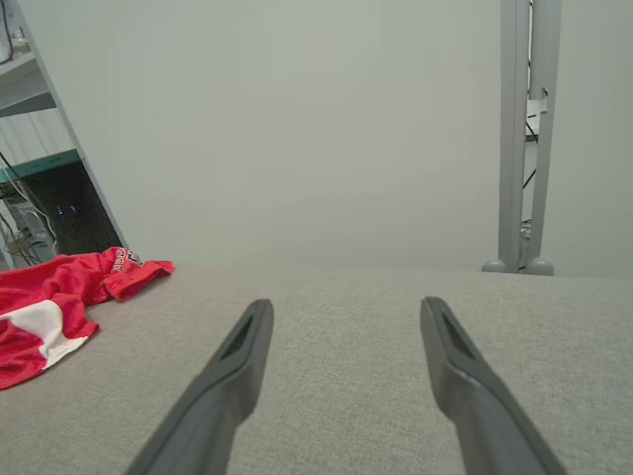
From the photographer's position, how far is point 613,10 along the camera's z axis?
439 millimetres

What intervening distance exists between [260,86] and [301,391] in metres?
0.603

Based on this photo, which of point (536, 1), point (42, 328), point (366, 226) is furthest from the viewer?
point (366, 226)

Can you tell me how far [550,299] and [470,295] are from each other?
0.207 feet

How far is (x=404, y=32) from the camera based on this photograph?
557 mm

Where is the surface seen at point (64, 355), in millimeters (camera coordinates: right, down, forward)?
(-231, 108, 334)

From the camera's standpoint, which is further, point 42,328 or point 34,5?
point 34,5

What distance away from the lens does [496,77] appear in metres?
0.523

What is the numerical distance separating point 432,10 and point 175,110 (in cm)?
53.5

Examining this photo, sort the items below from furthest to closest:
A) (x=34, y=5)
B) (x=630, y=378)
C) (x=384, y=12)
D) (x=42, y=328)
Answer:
(x=34, y=5), (x=384, y=12), (x=42, y=328), (x=630, y=378)

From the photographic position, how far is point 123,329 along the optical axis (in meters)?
0.369

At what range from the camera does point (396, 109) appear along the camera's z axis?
602 millimetres

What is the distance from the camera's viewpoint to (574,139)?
510 mm

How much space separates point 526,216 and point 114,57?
866 millimetres

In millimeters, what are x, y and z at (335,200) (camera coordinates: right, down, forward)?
(35, -70, 720)

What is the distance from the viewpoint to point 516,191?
1.871ft

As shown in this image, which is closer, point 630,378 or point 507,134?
point 630,378

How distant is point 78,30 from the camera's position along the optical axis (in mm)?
831

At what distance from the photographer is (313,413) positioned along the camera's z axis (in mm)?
211

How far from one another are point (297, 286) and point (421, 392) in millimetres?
206

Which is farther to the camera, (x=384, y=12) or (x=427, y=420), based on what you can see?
(x=384, y=12)

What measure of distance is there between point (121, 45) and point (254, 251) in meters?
0.496

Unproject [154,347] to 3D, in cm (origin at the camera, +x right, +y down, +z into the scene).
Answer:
(-14.3, 9.7, 32.1)
